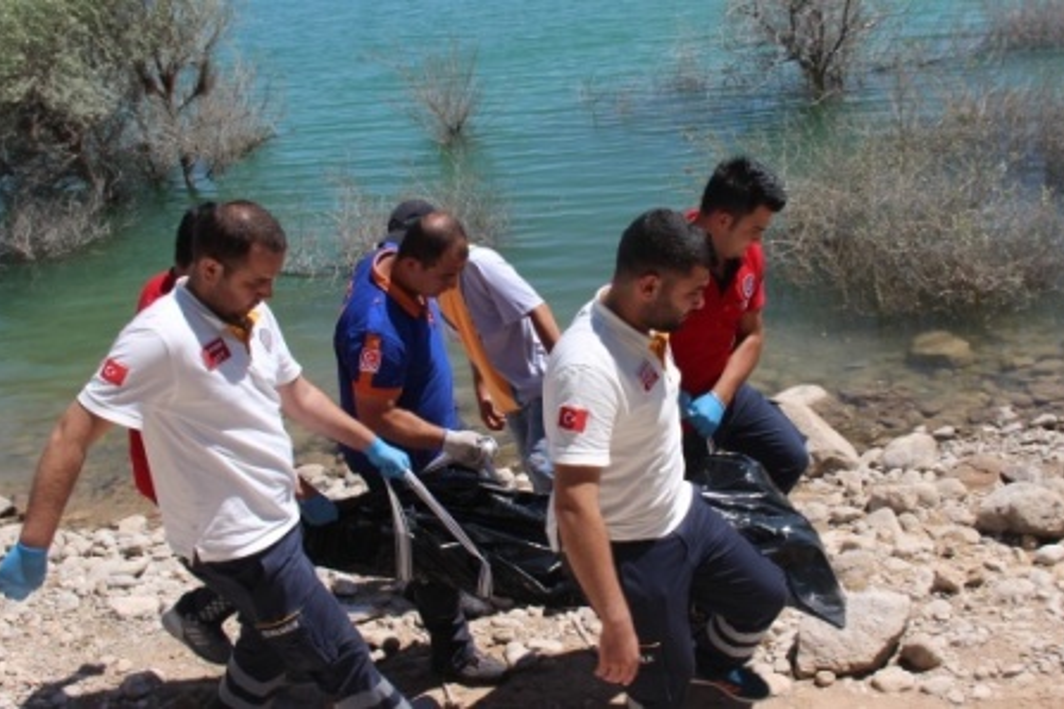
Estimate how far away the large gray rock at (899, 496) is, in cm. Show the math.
Edge pixels: (867, 499), (940, 497)
Physical span: about 33.9 cm
Span in the image = sqrt((940 - 867)^2 + (499 - 497)^2) = 73 px
Focal length: about 1360 px
Distance = focal length * physical span / span in the image = 1360 * 33.9 / 73 = 631.6 cm
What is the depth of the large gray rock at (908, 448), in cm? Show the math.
Edge pixels: (879, 456), (938, 455)
Physical span: about 32.1 cm
Span in the image = sqrt((938 - 879)^2 + (456 - 455)^2) = 59 px
Distance = focal length * physical span / span in the image = 1360 * 32.1 / 59 = 739.9 cm
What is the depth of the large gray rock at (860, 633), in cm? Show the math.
Edge pixels: (797, 626), (906, 626)
Physical span: about 35.9 cm
Span in the image = 906 - 797 = 109 px
Distance = focal length * physical span / span in the image = 1360 * 35.9 / 109 = 447.9 cm
